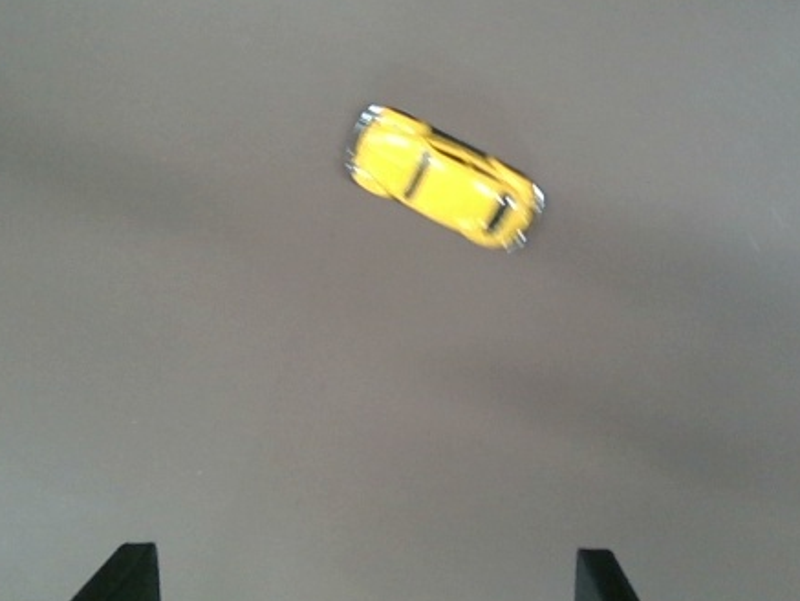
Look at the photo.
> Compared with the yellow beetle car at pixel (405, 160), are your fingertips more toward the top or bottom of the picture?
Bottom
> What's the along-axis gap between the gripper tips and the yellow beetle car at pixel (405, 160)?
Roughly 24 cm
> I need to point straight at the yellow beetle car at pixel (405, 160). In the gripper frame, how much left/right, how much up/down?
Right: 1 cm, then up: 11 cm
